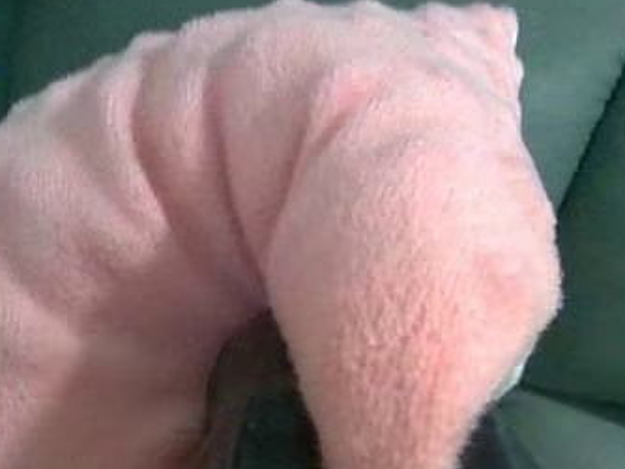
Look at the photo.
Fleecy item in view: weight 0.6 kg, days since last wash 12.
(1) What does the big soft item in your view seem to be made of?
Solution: Fuzzy, plush fabric
(2) Find the depth of pixel (292, 71). Give it in inches. A rough figure will do. Don't use digits.
Solution: four inches
(3) Which of pixel (279, 410) and pixel (571, 141) is at the front, depth-wise?
Solution: pixel (279, 410)
(4) Along the viewing direction, how far away is pixel (29, 221) (inches)? A rough figure will do. Don't use digits.
Solution: four inches
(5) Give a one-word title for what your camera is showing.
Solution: Fabric
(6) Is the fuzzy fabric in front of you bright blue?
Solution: No, the fuzzy fabric is pink.
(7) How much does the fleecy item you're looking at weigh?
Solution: 0.6 kg
(8) Does the gap between the lens and the point at (390, 288) exceed 1 inch? (Y/N)
Solution: Y
